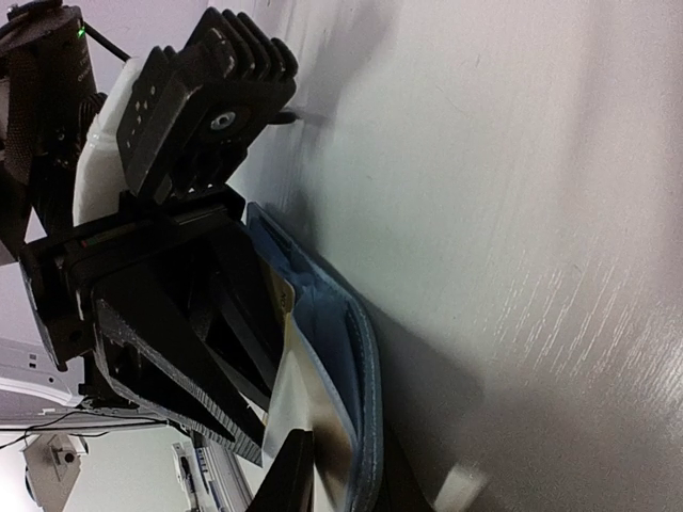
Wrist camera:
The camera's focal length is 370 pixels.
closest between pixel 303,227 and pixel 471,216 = Pixel 471,216
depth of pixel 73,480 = 660 millimetres
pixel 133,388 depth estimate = 121 millimetres
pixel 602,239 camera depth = 45 millimetres
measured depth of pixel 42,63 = 99 millimetres
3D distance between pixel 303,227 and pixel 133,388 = 91 millimetres
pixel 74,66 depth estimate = 115 millimetres
